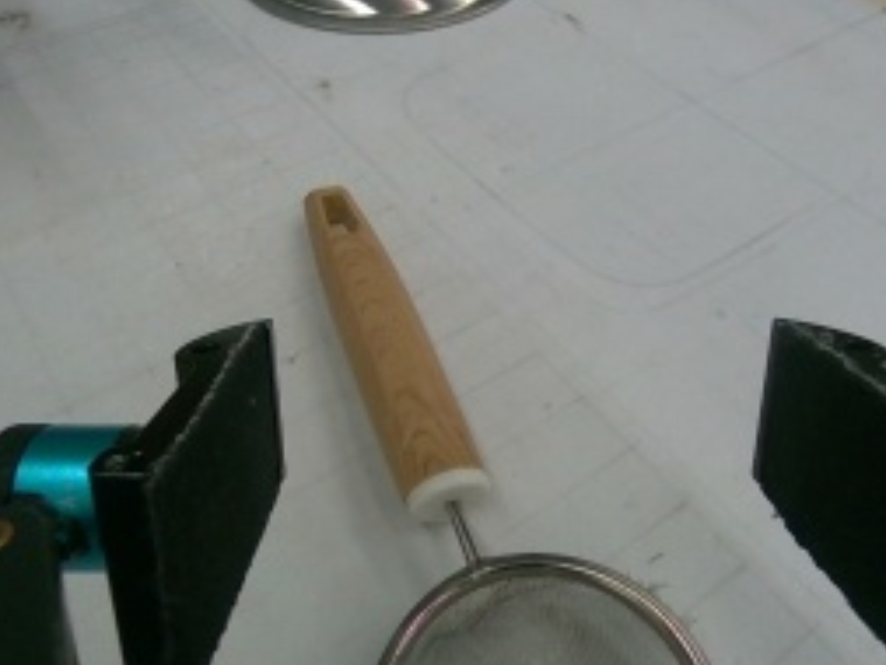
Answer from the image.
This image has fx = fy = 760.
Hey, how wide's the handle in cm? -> 2.2
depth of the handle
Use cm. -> 18.6
